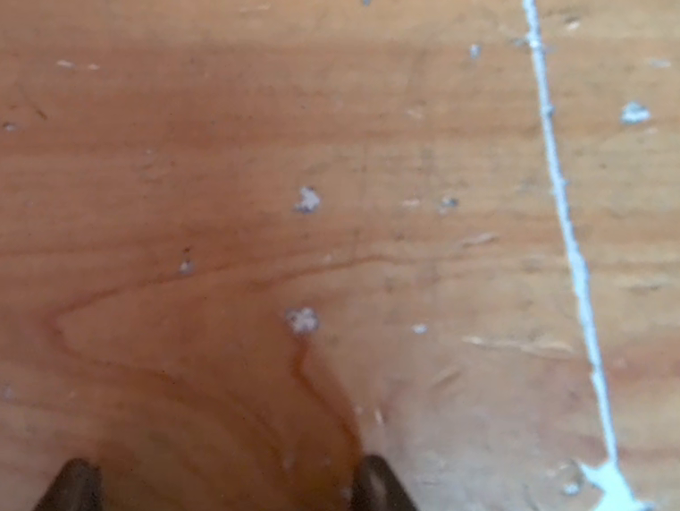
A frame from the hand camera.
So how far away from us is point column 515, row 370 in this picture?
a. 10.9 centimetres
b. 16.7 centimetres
a. 10.9 centimetres

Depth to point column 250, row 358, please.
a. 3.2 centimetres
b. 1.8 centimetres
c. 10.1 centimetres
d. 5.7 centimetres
c. 10.1 centimetres

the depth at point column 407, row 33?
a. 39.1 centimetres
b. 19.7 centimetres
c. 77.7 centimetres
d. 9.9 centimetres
d. 9.9 centimetres

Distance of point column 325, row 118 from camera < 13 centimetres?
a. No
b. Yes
b. Yes

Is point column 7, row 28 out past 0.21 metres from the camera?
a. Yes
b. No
b. No

